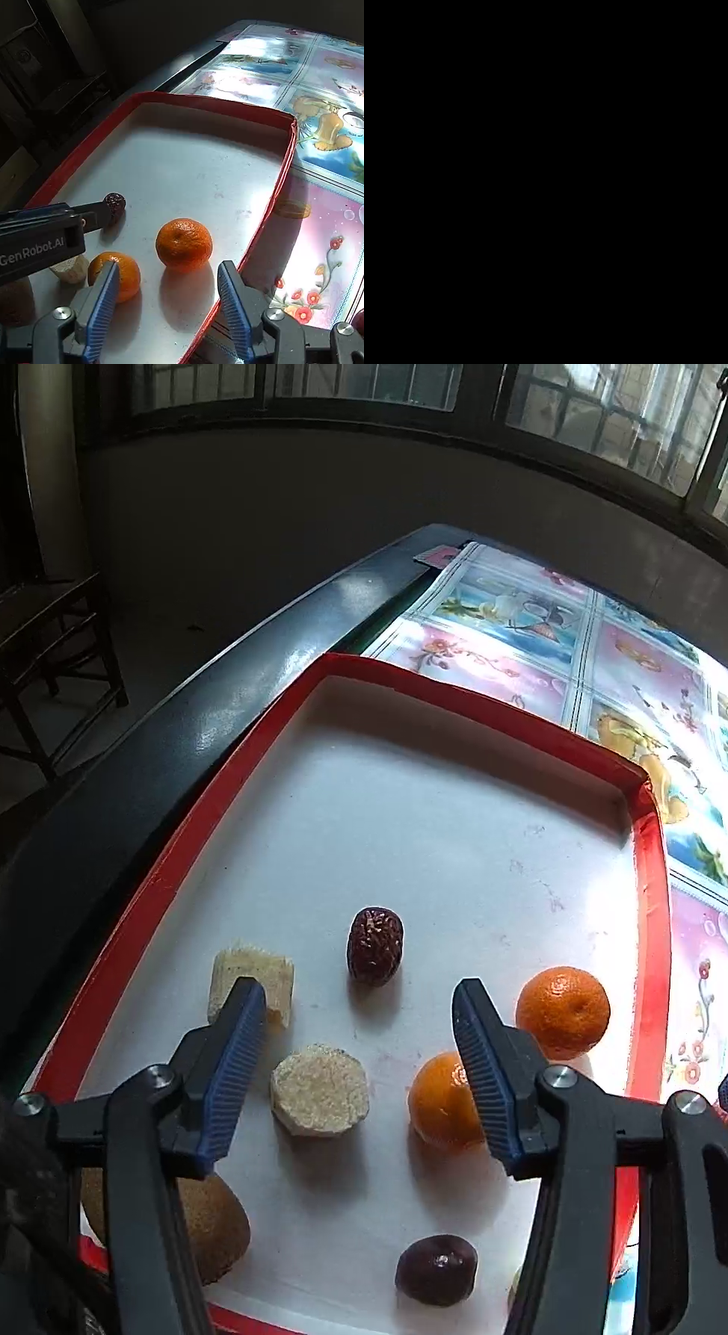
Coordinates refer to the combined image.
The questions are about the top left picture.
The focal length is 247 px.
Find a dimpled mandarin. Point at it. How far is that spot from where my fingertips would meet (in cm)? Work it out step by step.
Where the fingertips would meet: pixel (168, 273), depth ~ 12.9 cm
Dimpled mandarin: pixel (184, 244), depth ~ 14.8 cm
Ahead = object depth - fingertip depth = 14.8 - 12.9 = 1.9 cm
Right of the fingertips ~ 1.0 cm
Down from the fingertips ~ -1.3 cm
Total distance = sqrt(ahead**2 + right**2 + down**2) = sqrt(1.9**2 + 1.0**2 + (-1.3)**2) = 2.5 cm
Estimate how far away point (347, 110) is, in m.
0.216
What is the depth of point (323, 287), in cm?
13.4
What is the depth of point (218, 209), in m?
0.191
